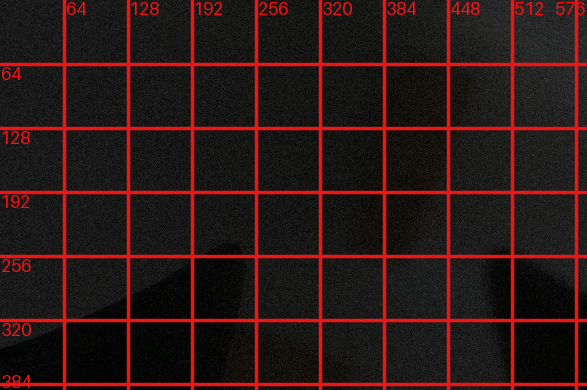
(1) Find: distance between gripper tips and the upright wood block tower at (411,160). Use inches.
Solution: 2.0in
